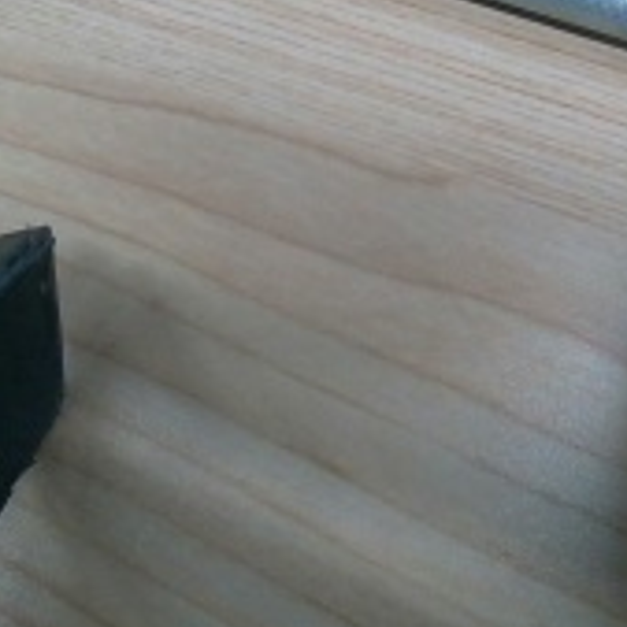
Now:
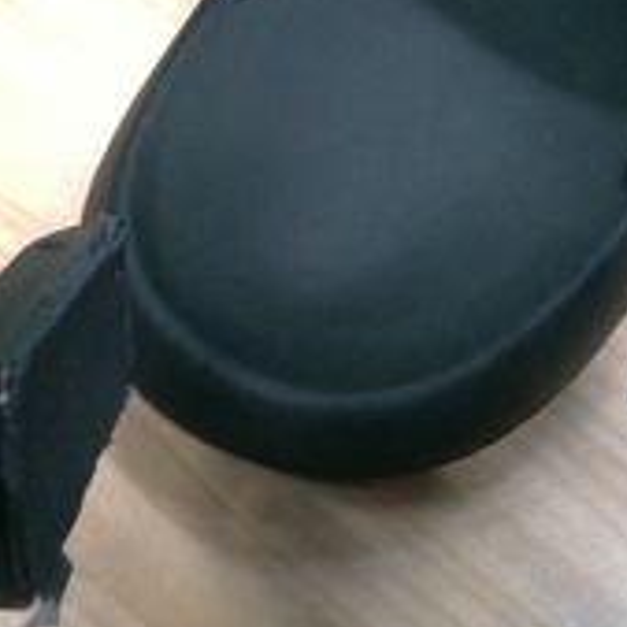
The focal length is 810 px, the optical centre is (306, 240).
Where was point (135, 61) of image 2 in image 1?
out of view
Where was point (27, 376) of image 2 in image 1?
on the gripper
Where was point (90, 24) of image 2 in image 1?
out of view
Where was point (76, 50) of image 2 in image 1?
out of view
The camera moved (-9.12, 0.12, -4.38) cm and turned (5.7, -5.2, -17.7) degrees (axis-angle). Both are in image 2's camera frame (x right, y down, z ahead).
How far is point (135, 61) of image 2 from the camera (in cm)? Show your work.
Match in image 1: out of view, so can't triangulate
Estimated depth ≈ 17.6 cm
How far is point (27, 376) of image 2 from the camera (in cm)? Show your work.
Match in image 1: it moves with the camera, so can't triangulate
Estimated depth ≈ 6.8 cm
